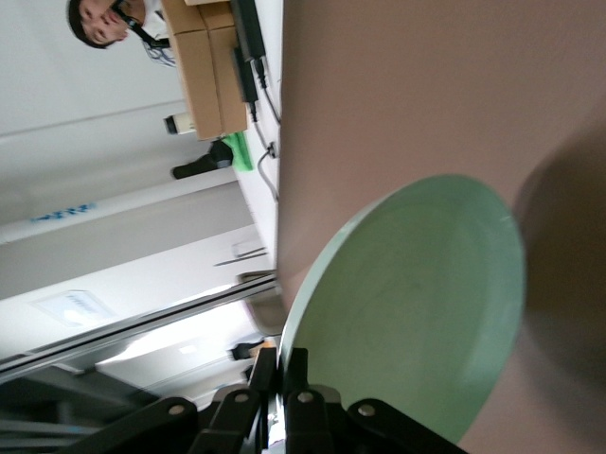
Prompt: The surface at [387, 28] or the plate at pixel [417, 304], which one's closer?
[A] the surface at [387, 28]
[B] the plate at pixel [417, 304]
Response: [B] the plate at pixel [417, 304]

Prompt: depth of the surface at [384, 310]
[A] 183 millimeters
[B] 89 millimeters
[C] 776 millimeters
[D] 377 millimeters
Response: [A] 183 millimeters

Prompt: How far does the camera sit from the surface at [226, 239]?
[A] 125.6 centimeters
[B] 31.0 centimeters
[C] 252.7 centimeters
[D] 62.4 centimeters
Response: [C] 252.7 centimeters

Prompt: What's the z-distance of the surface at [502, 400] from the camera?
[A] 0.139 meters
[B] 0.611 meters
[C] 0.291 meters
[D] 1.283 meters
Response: [C] 0.291 meters

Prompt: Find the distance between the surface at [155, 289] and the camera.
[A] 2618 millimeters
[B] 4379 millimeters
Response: [A] 2618 millimeters

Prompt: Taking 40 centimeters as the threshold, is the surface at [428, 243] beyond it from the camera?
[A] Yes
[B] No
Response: [B] No

